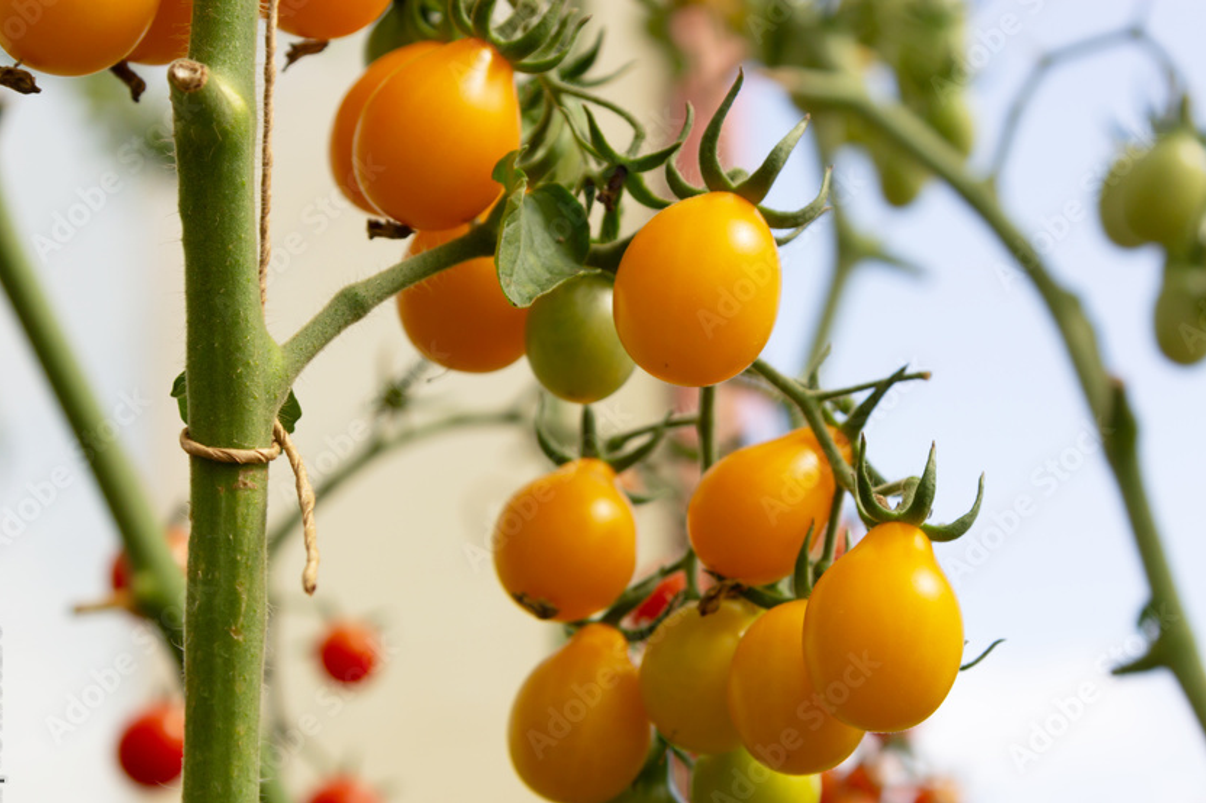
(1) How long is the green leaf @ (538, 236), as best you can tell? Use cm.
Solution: 2.3 centimetres
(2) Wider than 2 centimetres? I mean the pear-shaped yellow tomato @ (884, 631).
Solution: Yes
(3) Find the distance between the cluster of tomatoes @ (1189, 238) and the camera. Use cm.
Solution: 52.9 centimetres
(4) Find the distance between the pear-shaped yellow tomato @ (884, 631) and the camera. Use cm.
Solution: 27.8 centimetres
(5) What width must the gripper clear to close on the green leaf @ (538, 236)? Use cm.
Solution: 1.5 centimetres
